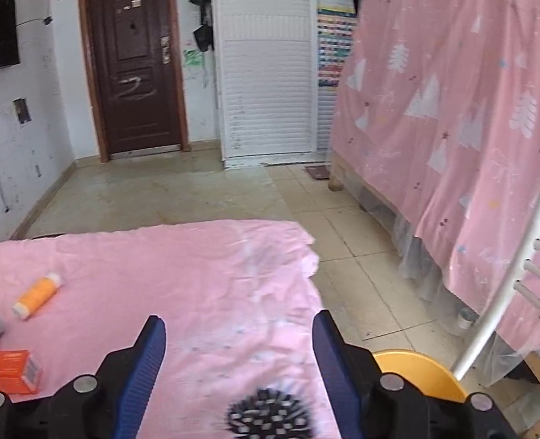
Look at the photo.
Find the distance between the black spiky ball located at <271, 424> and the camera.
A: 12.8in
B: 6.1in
B
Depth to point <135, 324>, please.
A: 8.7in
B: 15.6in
A
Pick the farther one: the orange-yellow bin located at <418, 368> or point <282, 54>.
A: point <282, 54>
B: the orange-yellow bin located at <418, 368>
A
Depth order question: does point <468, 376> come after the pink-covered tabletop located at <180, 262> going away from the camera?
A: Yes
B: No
A
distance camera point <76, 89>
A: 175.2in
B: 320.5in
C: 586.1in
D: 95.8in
D
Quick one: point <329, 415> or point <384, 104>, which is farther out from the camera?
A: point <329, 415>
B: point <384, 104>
B
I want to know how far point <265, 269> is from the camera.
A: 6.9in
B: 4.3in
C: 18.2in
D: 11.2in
D
